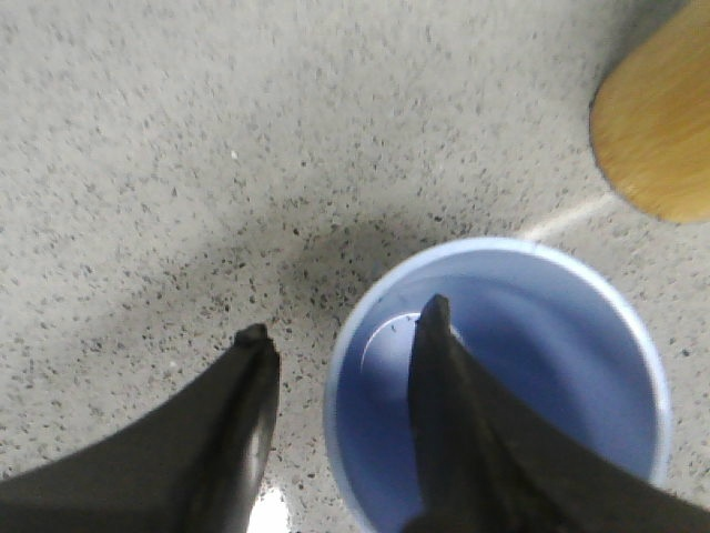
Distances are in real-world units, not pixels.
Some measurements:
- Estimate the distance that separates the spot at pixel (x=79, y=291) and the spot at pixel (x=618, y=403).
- Taking depth into account, the spot at pixel (x=79, y=291) and the spot at pixel (x=618, y=403) are 7.8 inches apart.
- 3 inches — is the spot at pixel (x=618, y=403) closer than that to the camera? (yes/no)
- No.
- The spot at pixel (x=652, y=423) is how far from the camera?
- Seen from the camera, the spot at pixel (x=652, y=423) lies at a depth of 4.8 inches.
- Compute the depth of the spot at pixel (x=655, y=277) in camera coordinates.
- The distance from the camera to the spot at pixel (x=655, y=277) is 9.3 inches.
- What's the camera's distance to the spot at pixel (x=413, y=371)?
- The distance between the lens and the spot at pixel (x=413, y=371) is 5.1 inches.
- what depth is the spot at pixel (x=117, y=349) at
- By my estimate, the spot at pixel (x=117, y=349) is 8.6 inches from the camera.
